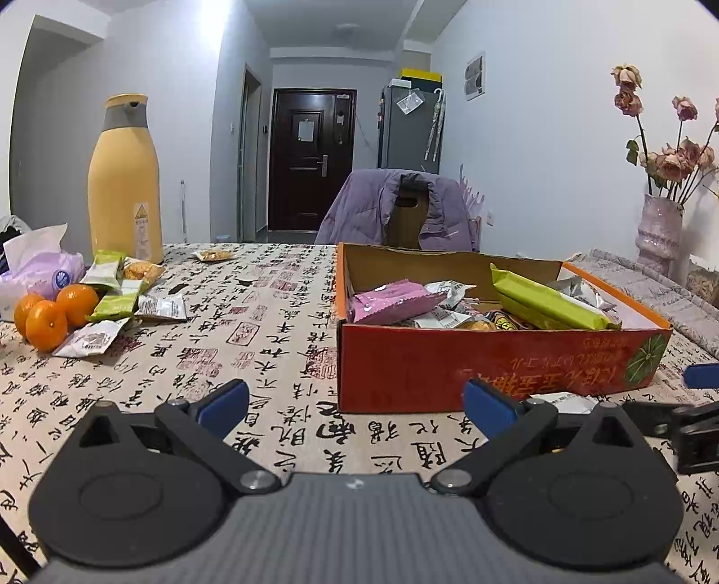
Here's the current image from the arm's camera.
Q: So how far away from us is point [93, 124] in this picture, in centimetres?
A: 202.7 centimetres, roughly.
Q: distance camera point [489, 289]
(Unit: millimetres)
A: 433 millimetres, roughly.
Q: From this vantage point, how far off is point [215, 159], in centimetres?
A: Roughly 246.4 centimetres from the viewpoint.
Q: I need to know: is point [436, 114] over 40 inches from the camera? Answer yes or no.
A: Yes
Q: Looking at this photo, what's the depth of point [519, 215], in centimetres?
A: Close to 156.6 centimetres.
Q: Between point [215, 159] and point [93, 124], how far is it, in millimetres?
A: Best guess: 1361 millimetres.
